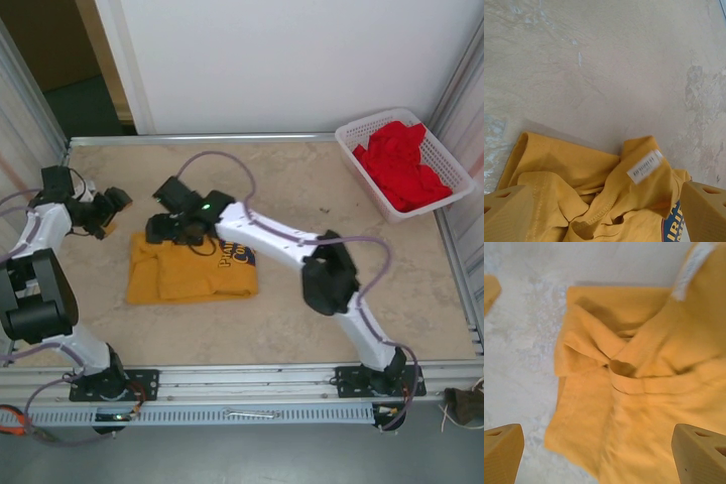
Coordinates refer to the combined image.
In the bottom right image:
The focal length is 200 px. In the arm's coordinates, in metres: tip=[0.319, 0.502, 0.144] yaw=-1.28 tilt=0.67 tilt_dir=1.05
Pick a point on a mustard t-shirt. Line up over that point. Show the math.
Mustard t-shirt: at (638, 408)
Going straight down, the gripper lands at: (655, 396)
Offset right in the image ≈ -0.017 m
Offset up in the image ≈ -0.014 m
Image right, in the arm's axes = (cos(yaw), sin(yaw)) = (cos(-1.28), sin(-1.28)) = (0.287, -0.958)
Image up, in the arm's axes = (-sin(yaw), cos(yaw)) = (0.958, 0.287)
Move = offset right · image right + offset up · image up = -0.017 · (0.287, -0.958) + (-0.014) · (0.958, 0.287) = (-0.018, 0.012) m
Target = tip + move = (0.319, 0.502) + (-0.018, 0.012) = (0.301, 0.514) m
Distance to move = √((-0.018)² + 0.012²) = 0.022 m
Already lined up (within 0.02 m)? 0.022 ≥ 0.02, so no
